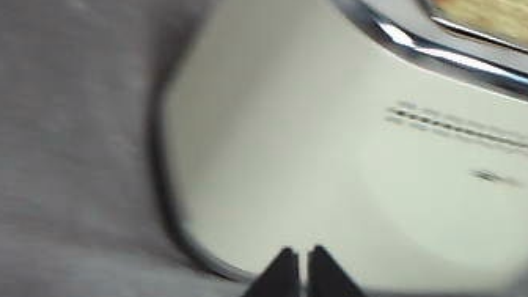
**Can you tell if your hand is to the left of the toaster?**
Yes

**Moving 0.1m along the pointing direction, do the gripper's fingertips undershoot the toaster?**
Yes

